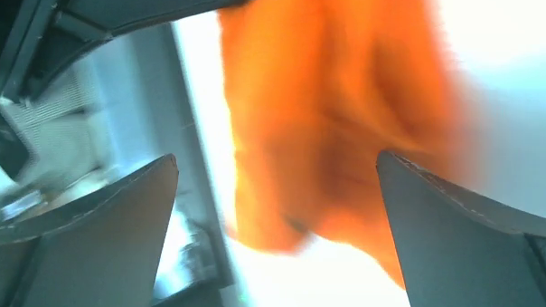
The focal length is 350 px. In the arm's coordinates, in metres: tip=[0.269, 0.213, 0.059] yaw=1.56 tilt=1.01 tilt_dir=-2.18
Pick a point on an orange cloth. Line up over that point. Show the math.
Orange cloth: at (336, 80)
Where the gripper would land: (333, 142)
Error right in the image ≈ -0.004 m
Error up in the image ≈ 0.028 m
Image right, in the arm's axes = (cos(yaw), sin(yaw)) = (cos(1.56), sin(1.56)) = (0.011, 1.000)
Image up, in the arm's axes = (-sin(yaw), cos(yaw)) = (-1.000, 0.011)
Move = error right × image right + error up × image up = -0.004 × (0.011, 1.000) + 0.028 × (-1.000, 0.011) = (-0.028, -0.004) m
New position = tip + move = (0.269, 0.213) + (-0.028, -0.004) = (0.241, 0.209) m
Distance to move = √((-0.028)² + (-0.004)²) = 0.028 m
Lined up before moving (within 0.02 m)? 0.028 ≥ 0.02, so no
